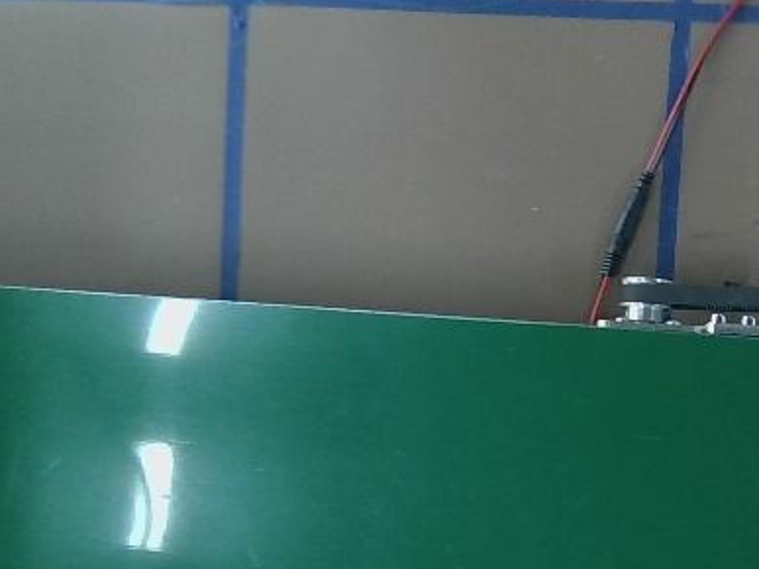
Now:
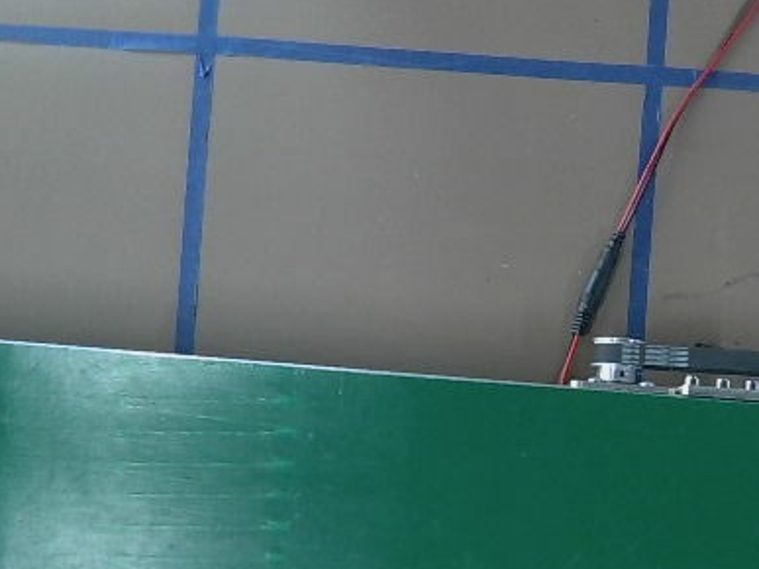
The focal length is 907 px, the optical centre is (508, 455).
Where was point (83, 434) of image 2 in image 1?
[135, 378]
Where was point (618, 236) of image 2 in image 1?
[647, 176]
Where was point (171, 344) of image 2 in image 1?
[216, 291]
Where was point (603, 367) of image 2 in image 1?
[631, 307]
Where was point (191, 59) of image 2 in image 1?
[225, 10]
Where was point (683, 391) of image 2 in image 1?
[709, 329]
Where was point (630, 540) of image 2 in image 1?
[656, 475]
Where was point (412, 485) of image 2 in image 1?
[446, 424]
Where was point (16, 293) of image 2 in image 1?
[68, 244]
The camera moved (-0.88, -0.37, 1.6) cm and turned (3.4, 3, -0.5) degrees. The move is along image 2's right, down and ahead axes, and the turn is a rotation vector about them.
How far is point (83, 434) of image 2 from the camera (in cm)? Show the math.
In image 1: (135, 378)
Lens distortion: small
Without the rotation = (135, 378) rotated by (-3.4, -3, 0.5) degrees = (80, 427)
Disparity in y = 427 - 434 = -7 px, too small to triangulate
Estimated depth ≈ 42.5 cm
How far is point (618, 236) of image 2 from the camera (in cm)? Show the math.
In image 1: (647, 176)
Lens distortion: small
Without the rotation = (647, 176) rotated by (-3.4, -3, 0.5) degrees = (599, 237)
Disparity in x = 599 - 618 = -19 px
Pixels from centre = 599 - 508 = 91 px
Depth = (focal length · move right - pixels from centre · move ahead) / disparity = (907 · (-0.88) - 91 · 1.6) / (-19) = (-798.16 - 145.6) / (-19) = -943.76 / (-19) = 49.7 cm
